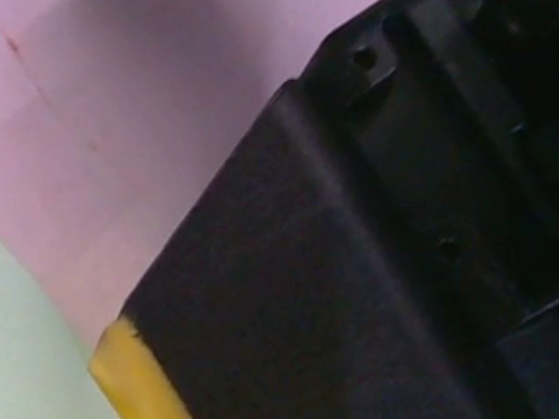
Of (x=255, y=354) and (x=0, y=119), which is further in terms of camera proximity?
(x=0, y=119)

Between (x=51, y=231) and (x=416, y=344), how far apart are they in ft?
0.232

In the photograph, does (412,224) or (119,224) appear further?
(119,224)

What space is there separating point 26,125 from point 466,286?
8.2 cm

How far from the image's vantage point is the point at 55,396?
0.125 metres

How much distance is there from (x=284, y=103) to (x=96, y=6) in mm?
73

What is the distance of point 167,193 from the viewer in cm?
15.0

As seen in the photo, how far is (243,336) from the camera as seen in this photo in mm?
95

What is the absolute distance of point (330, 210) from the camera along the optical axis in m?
0.092

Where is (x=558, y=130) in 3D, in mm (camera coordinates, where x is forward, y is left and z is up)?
(82, -28, 8)

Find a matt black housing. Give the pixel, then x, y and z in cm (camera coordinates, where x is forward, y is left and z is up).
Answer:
(360, 336), at (9.2, -0.9, -1.5)

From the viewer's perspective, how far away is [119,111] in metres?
0.147

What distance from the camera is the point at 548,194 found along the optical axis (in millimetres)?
93

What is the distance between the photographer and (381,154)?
9.8 cm

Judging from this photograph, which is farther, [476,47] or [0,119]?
[0,119]

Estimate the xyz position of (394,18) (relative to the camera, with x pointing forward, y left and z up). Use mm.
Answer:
(97, -14, 23)

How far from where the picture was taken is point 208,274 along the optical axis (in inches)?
3.75
